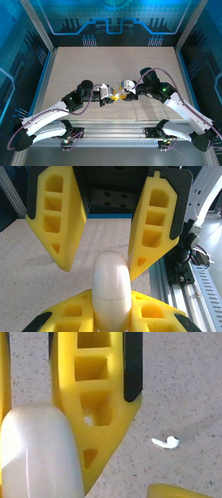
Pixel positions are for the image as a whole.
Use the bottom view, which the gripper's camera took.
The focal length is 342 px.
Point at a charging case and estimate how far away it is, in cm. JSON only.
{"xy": [41, 488], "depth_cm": 7.9}
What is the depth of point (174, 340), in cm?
52.9
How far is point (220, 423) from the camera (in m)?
0.450
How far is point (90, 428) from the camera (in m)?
0.102
